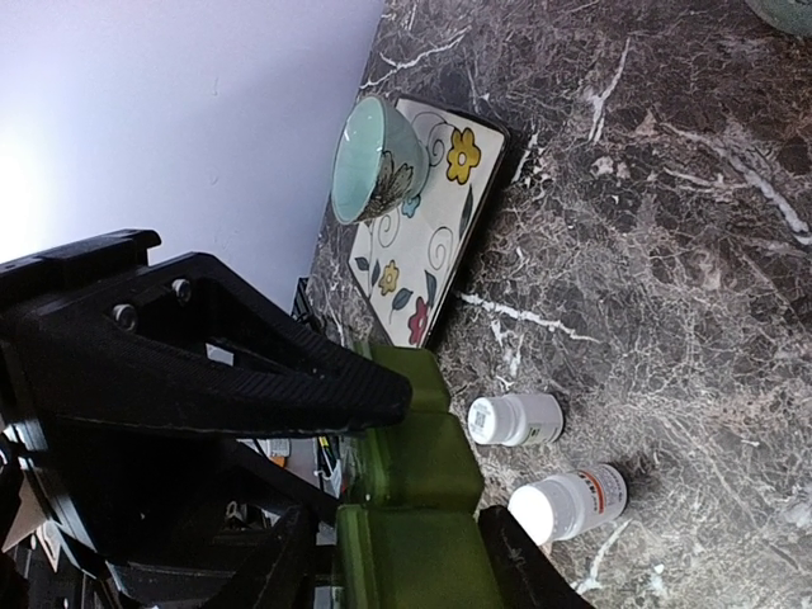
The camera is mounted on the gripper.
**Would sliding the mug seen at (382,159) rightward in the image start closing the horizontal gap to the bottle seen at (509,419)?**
yes

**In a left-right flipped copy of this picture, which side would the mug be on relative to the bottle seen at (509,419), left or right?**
right

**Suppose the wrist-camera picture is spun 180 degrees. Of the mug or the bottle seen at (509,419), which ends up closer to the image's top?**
the bottle

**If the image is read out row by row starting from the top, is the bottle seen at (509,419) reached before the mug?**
no

